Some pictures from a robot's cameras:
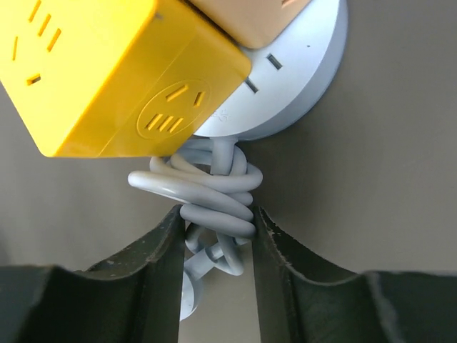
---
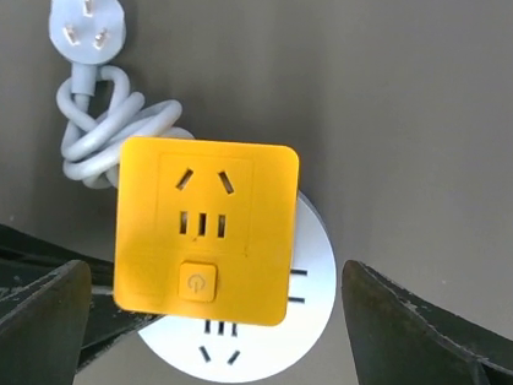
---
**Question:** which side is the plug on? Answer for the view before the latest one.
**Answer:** left

